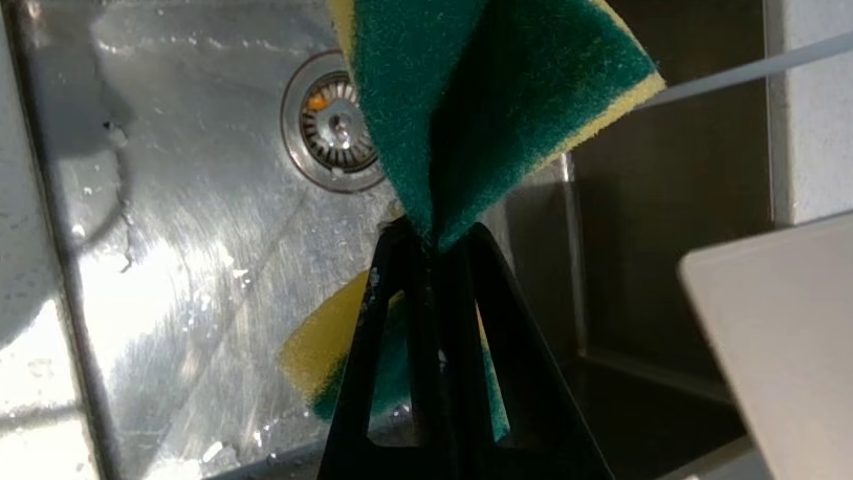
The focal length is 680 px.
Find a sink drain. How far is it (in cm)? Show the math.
Position in the image: (328, 143)
Opposite edges: (304, 63), (343, 191)
Apparent span = √((343 - 304)² + (191 - 63)²) = 134 px
True span ≈ 10.2 cm
Distance = focal length · true span / apparent span = 680 · 10.2 / 134 = 51.8 cm
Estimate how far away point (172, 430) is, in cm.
49.2
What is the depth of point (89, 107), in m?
0.45
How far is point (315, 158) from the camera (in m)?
0.53
